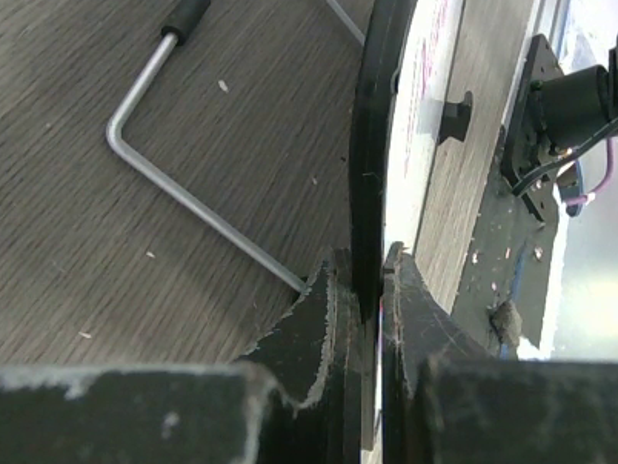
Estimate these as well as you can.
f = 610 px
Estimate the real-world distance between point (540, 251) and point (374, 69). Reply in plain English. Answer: From point (540, 251) to point (374, 69) it is 16.4 inches.
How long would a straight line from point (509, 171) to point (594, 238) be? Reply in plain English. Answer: Between point (509, 171) and point (594, 238), the distance is 7.5 inches.
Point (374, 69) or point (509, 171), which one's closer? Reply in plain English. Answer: Depth-wise, of point (509, 171) and point (374, 69), the nearer is point (374, 69).
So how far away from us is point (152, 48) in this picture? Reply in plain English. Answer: Along the camera's viewing axis, point (152, 48) is 9.2 inches out.
